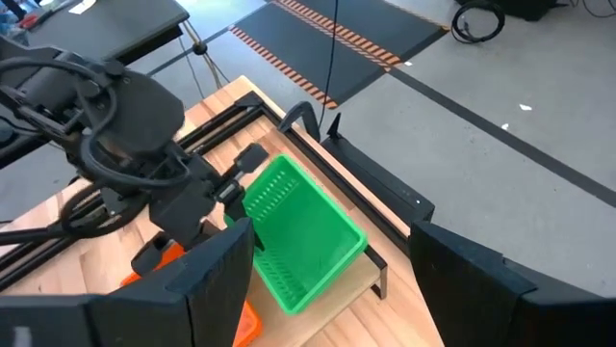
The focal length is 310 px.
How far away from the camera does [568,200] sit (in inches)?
52.71

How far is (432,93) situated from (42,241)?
1858 mm

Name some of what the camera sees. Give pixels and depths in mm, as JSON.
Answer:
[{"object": "green basket", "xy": [300, 232], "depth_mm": 430}]

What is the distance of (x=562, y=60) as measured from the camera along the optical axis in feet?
5.862

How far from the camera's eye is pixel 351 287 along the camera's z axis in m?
0.389

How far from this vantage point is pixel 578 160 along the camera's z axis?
1.431 meters

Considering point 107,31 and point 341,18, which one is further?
point 341,18

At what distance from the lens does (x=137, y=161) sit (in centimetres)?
27.1

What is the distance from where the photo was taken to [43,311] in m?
0.035

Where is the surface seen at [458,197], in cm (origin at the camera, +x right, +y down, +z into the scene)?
(71.2, 10.1, 144.0)

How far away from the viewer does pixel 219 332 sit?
2.93 inches

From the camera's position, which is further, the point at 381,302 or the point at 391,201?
the point at 391,201

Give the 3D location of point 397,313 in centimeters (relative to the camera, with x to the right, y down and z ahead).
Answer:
(14.7, 21.9, 49.2)

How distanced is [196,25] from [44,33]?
204.1cm

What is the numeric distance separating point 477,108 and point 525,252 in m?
0.814

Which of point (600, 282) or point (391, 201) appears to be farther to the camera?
point (600, 282)

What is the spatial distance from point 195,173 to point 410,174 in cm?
139.7

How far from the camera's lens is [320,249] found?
0.413 meters
